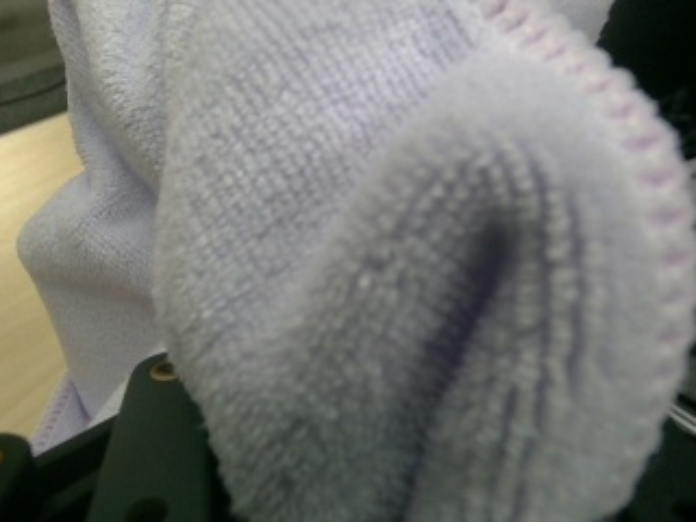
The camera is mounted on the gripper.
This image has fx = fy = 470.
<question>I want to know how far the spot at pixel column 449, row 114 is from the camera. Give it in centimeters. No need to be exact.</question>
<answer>Close to 5 cm.</answer>
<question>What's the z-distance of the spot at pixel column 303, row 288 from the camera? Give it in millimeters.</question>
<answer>Estimated at 60 mm.</answer>
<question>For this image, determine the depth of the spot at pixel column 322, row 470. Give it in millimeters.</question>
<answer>It's about 61 mm away.</answer>
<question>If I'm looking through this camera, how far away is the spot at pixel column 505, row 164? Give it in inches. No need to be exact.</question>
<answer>The spot at pixel column 505, row 164 sits about 2 in away.</answer>
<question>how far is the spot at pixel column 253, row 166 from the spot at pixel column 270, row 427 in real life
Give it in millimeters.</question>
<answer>It comes to 34 mm.</answer>
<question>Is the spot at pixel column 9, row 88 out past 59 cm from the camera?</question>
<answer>yep</answer>
